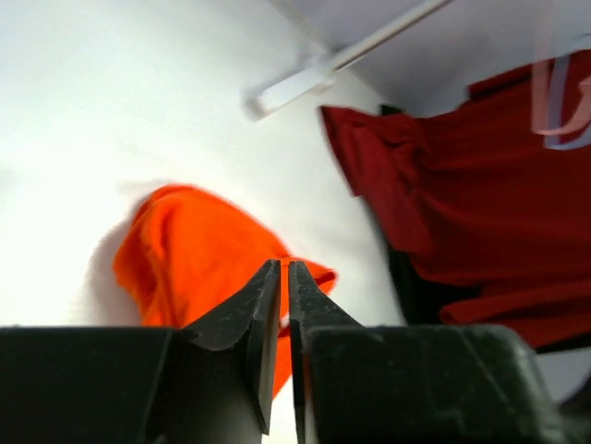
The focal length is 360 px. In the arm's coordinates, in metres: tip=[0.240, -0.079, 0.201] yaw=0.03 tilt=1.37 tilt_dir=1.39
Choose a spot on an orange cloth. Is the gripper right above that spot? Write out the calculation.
Orange cloth: pixel (191, 250)
Going straight down, the gripper lands at: (111, 319)
Offset right in the picture ≈ 0.024 m
Offset up in the picture ≈ 0.044 m
Picture right, in the arm's axes = (cos(yaw), sin(yaw)) = (cos(0.03), sin(0.03)) = (1.000, 0.030)
Picture up, in the arm's axes = (-sin(yaw), cos(yaw)) = (-0.030, 1.000)
Move = offset right · picture right + offset up · picture up = 0.024 · (1.000, 0.030) + 0.044 · (-0.030, 1.000) = (0.023, 0.045) m
New position = tip + move = (0.240, -0.079) + (0.023, 0.045) = (0.263, -0.034) m
Length of the move = √(0.023² + 0.045²) = 0.051 m
Lined up (within 0.02 m)? 0.051 ≥ 0.02, so no
